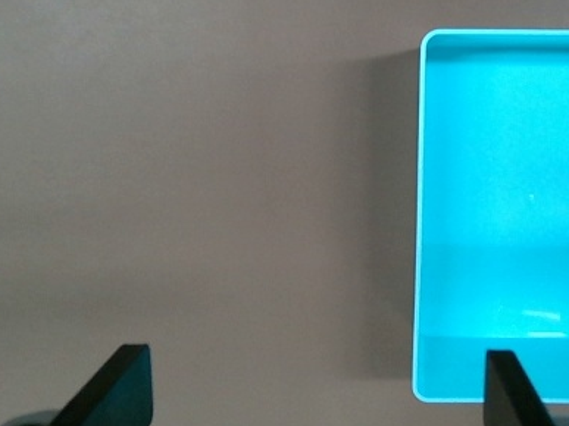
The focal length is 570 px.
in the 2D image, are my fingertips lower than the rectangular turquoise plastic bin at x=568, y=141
Yes.
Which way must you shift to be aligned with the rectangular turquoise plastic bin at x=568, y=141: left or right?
Right.
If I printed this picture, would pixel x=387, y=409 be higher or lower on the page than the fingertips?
Lower.
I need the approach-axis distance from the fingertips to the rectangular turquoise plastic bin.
392 millimetres.
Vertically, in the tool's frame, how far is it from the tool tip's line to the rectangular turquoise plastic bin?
24 millimetres up.
